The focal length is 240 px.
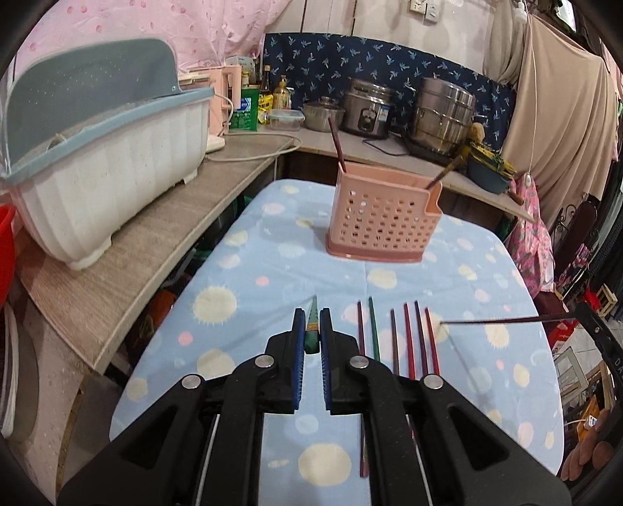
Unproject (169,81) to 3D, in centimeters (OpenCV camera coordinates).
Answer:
(-31.4, -37.5, 35.5)

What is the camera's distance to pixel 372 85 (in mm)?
821

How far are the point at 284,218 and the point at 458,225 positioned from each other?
45.5 cm

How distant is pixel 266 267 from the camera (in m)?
0.365

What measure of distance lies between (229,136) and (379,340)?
729 millimetres

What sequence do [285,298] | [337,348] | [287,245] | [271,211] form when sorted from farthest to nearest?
[271,211]
[287,245]
[285,298]
[337,348]

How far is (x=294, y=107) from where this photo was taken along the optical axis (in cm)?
121.3

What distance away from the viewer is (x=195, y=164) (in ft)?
1.318

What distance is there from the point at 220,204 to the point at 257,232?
8.6cm

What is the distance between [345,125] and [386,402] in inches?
43.93

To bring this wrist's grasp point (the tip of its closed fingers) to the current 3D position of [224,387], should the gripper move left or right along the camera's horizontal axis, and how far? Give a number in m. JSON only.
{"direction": "left", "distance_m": 0.026}

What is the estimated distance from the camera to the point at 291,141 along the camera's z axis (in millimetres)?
698

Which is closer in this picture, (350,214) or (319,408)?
(319,408)

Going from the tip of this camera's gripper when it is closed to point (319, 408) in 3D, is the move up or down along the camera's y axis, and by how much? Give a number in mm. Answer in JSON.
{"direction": "down", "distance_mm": 134}

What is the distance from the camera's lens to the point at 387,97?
33.86 inches

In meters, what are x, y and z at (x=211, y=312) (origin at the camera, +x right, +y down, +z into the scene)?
(-0.135, 0.080, 0.292)

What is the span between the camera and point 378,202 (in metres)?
0.337

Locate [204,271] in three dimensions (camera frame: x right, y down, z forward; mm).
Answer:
(-167, 29, 343)

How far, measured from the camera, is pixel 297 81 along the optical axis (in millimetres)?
1092

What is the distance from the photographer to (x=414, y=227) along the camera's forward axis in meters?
0.371

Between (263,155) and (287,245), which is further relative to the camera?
(263,155)

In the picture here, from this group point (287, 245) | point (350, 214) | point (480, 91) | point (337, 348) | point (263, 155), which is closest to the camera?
point (337, 348)

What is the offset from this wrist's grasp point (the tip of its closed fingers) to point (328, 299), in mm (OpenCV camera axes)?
(24, 32, 205)

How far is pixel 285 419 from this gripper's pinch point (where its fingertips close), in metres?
0.161

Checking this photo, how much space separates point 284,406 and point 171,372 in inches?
9.48

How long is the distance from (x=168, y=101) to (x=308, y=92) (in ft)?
3.733

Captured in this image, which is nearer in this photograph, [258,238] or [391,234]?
[391,234]
